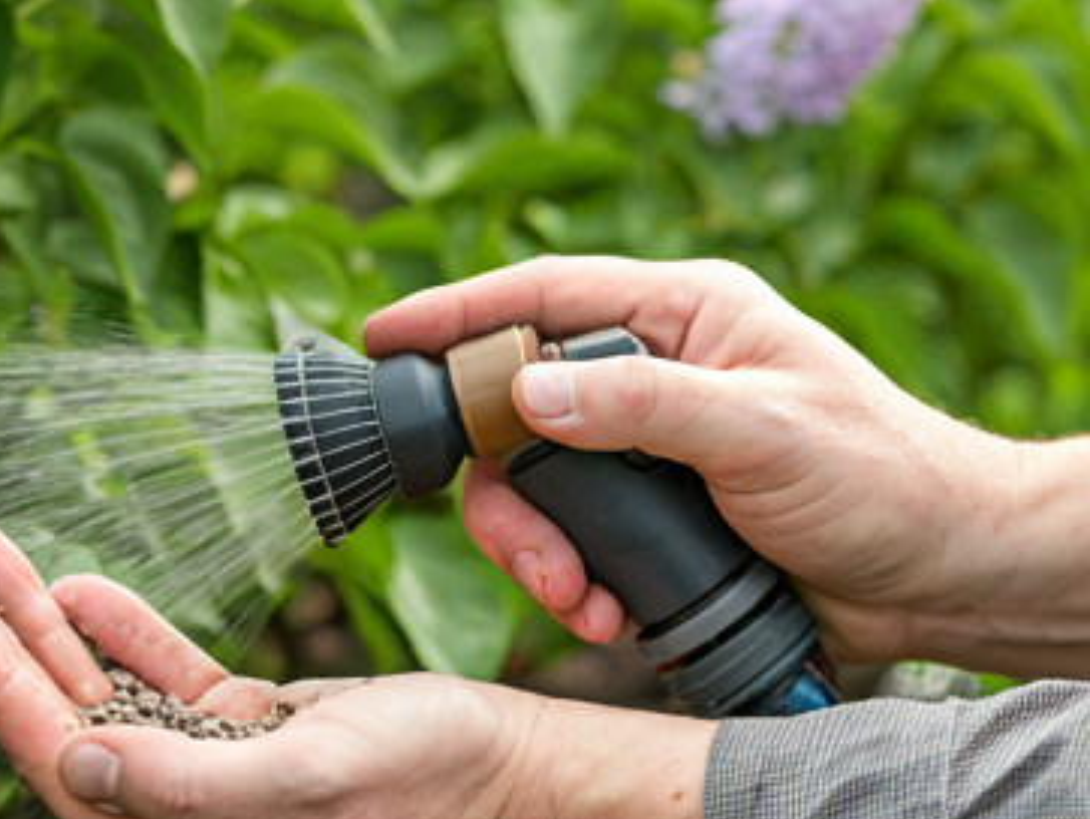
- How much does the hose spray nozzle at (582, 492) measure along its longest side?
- 17.2cm
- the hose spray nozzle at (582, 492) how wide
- 5.1cm
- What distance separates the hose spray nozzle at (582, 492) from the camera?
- 72.3cm
